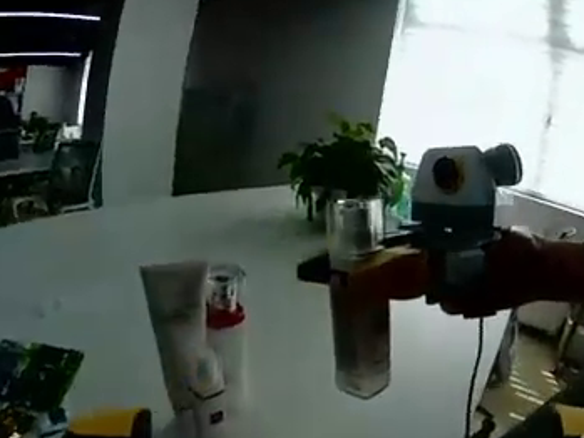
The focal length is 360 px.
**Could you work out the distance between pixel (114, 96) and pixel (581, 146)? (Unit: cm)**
~341 centimeters.

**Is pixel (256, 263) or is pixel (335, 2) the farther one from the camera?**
Pixel (335, 2).

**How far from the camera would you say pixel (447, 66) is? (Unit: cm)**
~220 centimeters.

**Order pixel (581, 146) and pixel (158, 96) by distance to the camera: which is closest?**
Pixel (581, 146).

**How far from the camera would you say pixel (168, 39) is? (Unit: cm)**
~266 centimeters.

